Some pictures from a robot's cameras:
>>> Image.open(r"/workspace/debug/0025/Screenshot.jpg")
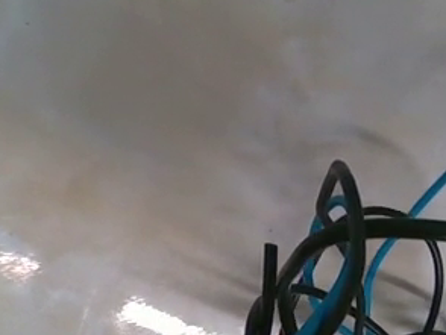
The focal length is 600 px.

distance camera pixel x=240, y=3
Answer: 13.2 cm.
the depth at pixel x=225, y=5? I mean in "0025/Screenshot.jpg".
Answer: 13.2 cm.
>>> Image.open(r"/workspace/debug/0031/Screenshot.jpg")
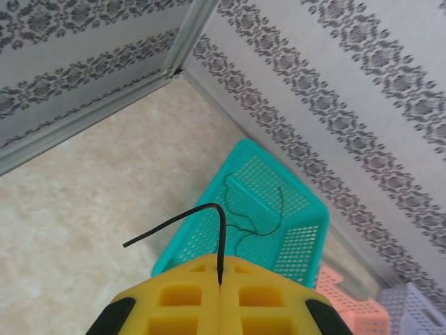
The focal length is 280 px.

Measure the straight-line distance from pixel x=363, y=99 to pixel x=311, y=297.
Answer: 57.5 cm.
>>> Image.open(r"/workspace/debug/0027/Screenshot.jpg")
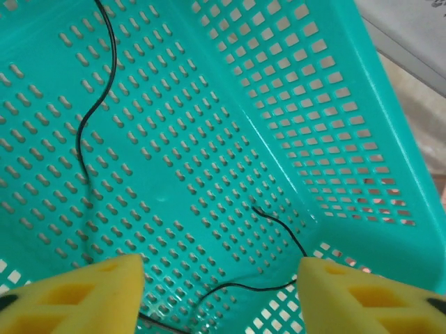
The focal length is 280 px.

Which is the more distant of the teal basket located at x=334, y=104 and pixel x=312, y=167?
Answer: Pixel x=312, y=167.
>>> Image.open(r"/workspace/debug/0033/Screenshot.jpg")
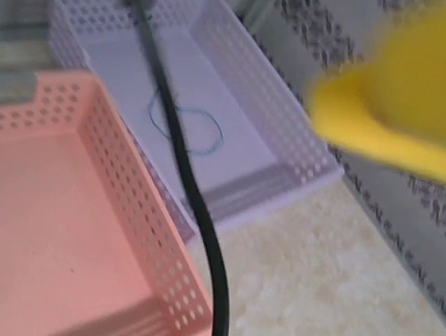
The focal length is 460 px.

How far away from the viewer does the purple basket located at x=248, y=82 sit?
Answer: 67.3 cm.
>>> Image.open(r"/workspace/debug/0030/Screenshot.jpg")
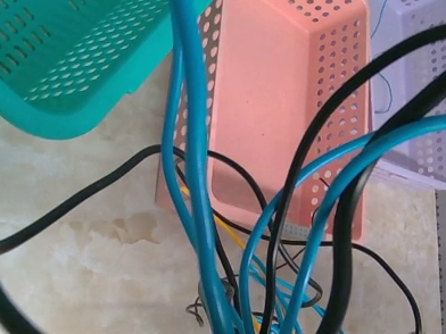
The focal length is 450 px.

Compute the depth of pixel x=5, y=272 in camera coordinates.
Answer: 30.1 cm.
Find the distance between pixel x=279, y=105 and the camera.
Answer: 51.6 cm.
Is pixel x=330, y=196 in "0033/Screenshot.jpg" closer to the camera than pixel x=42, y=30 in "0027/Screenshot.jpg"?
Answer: No.
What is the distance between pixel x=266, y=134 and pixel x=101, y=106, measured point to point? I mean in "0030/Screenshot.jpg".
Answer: 26.6 cm.
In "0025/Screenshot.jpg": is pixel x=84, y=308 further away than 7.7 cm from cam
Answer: Yes.
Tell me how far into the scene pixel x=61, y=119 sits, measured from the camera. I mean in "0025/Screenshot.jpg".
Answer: 13.7 cm.
